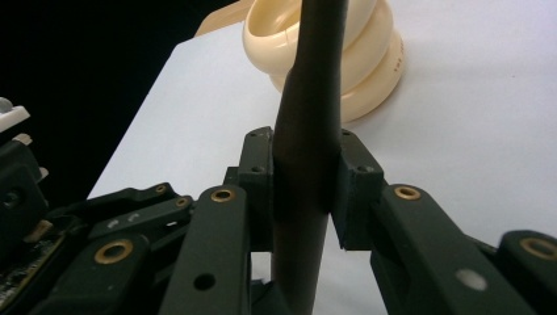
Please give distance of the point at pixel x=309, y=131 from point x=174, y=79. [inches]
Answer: 19.4
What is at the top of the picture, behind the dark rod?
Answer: It is a glossy cream-colored object with rounded, stacked rings and an opening.
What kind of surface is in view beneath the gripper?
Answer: A plain white surface
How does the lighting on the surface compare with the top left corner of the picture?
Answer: The surface is brightly lit, while the top left corner is almost completely black.
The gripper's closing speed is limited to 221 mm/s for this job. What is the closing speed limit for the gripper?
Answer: 221 mm/s
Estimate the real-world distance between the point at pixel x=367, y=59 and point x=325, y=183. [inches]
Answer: 5.1
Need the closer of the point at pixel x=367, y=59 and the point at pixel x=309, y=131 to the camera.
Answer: point at pixel x=309, y=131
